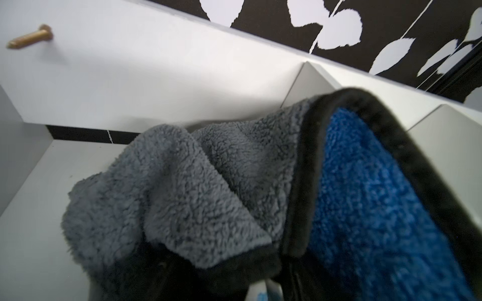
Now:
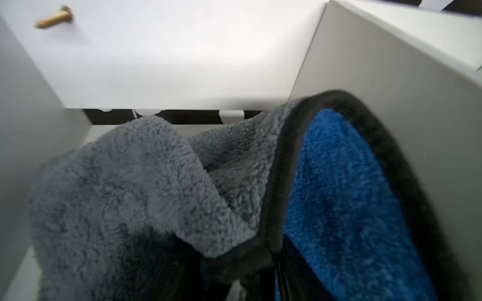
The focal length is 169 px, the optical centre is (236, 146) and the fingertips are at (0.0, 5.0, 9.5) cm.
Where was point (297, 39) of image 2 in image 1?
[278, 87]
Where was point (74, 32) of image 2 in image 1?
[53, 52]
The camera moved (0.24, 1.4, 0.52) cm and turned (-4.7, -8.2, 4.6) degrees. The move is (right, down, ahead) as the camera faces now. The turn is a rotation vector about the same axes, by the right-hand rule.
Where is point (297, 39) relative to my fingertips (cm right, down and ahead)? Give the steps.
Match in image 1: (278, 87)
Lens distortion: small, but non-square pixels can throw off triangulation
Depth ~ 11.4 cm
Right of the camera ~ 4.1 cm
Down from the camera ~ -6.8 cm
From the fingertips = (right, down, depth) - fingertips = (4.1, -6.8, 11.4) - (0.0, 5.0, 9.5) = (4.1, -11.8, 1.9) cm
Would the fingertips close on that exact spot? no
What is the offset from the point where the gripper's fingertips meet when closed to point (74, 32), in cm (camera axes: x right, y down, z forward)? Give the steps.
Match in image 1: (53, 52)
Lens distortion: small
With the camera's turn undone = (53, 52) rotated by (4.7, 8.2, -4.6) degrees = (86, 60)
Disparity in y = 60 - 32 = 28 px
Pixels from centre = 60 - 146 = -86 px
Depth = (focal length * move down - pixels from centre * move ahead) / disparity = (169 * 1.4 - (-86) * 0.52) / 28 = (236.6 - (-44.72)) / 28 = 281.32 / 28 = 10.0 cm
Right of the camera ~ -9.6 cm
Down from the camera ~ -6.3 cm
From the fingertips = (right, down, depth) - fingertips = (-9.6, -6.3, 10.0) - (0.0, 5.0, 9.5) = (-9.6, -11.3, 0.5) cm
Would the fingertips close on that exact spot? no
